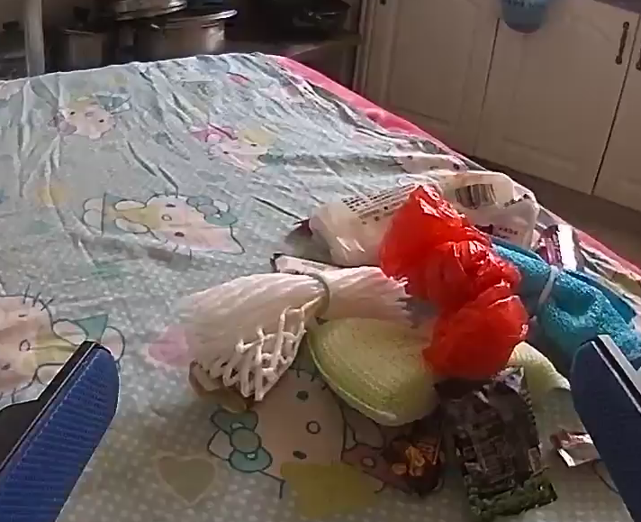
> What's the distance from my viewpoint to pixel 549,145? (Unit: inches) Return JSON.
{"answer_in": 62.9}
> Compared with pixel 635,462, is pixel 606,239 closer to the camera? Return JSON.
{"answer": false}
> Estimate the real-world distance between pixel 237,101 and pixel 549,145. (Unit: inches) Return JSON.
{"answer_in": 49.4}
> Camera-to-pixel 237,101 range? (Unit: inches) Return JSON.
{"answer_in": 26.0}
